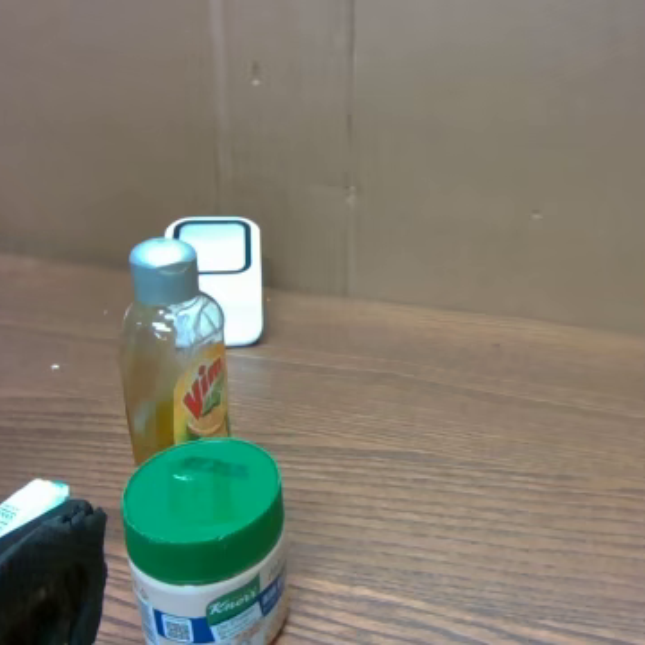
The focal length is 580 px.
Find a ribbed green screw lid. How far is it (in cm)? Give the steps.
Pixel: (205, 490)
Opposite edges: (123, 520), (282, 503)
Size in pixels = √((282 - 123)² + (520 - 503)²) = 160 px
Physical size ≈ 6.2 cm
Depth = focal length × physical size / size in pixels = 580 × 6.2 / 160 = 22.5 cm
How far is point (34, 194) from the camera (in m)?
0.688
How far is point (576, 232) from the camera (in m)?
0.586
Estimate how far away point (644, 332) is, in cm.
61.4
